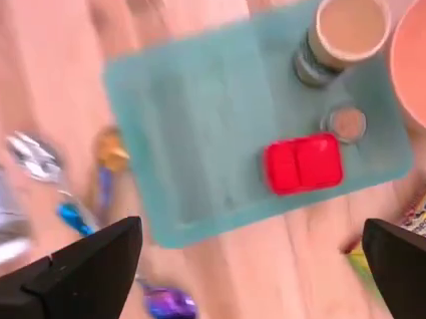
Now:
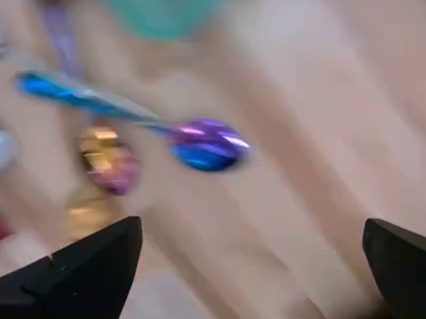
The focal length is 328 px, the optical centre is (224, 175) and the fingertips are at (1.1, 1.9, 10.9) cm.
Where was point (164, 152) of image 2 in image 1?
[139, 297]
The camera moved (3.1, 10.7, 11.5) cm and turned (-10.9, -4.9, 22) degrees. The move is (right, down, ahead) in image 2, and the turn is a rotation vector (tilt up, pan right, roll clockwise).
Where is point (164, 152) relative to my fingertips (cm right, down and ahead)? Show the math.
In image 1: (139, 297)
Lens distortion: small
Corrected for the turn = (139, 297) rotated by (10.9, 4.9, -22) degrees = (208, 246)
Disparity in y = 246 - 152 = 94 px
Pixels from centre = 246 - 175 = 71 px
Depth = (focal length × move down - pixels from centre × move ahead) / disparity = (328 × 10.7 - 71 × 11.5) / 94 = (3509.6 - 816.5) / 94 = 2693.1 / 94 = 28.6 cm
Right of the camera = (x - centre x) × depth / focal length = (164 - 224) × 28.6 / 328 = -5.2 cm
Down from the camera = (y - centre y) × depth / focal length = (152 - 175) × 28.6 / 328 = -2.0 cm
From the fingertips = (right, down, depth) - fingertips = (-5.2, -2.0, 28.6) - (1.1, 1.9, 10.9) = (-6.3, -3.9, 17.7) cm
Between the fingers? no
